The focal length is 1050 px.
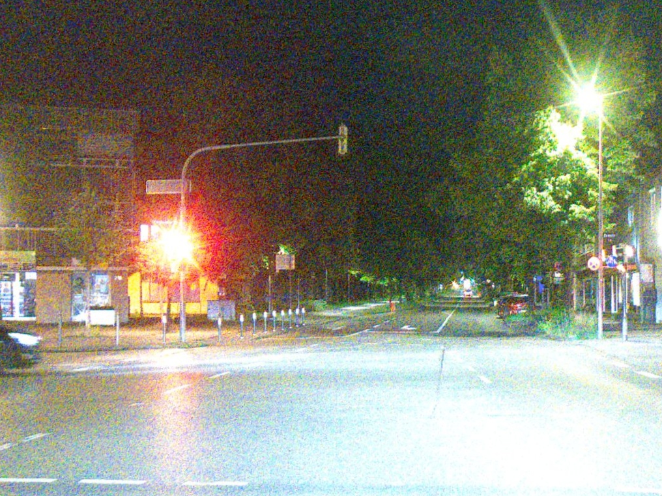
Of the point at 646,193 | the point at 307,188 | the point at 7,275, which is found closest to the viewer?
the point at 646,193

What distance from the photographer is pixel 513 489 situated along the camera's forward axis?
317 inches

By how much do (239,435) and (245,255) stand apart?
48663mm

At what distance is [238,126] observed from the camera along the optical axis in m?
59.3

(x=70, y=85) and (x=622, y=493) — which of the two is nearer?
(x=622, y=493)

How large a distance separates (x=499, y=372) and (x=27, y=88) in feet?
142

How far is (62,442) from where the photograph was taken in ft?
35.8

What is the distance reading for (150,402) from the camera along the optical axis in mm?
14671

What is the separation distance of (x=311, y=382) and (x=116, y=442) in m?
7.31

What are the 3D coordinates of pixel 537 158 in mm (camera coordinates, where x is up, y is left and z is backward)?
(3298, -7887, -39905)

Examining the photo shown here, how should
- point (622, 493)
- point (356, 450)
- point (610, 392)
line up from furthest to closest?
point (610, 392) > point (356, 450) > point (622, 493)

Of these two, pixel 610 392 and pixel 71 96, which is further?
pixel 71 96

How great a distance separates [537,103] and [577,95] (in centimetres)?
337

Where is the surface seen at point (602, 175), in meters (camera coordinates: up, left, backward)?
(2.78, -10.80, -41.19)

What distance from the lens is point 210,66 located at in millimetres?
61840

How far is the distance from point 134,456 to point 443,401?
6020 mm

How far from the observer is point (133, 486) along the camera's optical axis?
27.7 feet

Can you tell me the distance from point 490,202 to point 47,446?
3432 centimetres

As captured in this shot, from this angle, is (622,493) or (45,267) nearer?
(622,493)

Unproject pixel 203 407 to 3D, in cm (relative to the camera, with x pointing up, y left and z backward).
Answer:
(-200, 166, -1403)

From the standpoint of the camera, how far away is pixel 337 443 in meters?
10.6

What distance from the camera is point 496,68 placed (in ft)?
132

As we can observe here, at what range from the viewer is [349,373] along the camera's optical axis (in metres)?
20.5
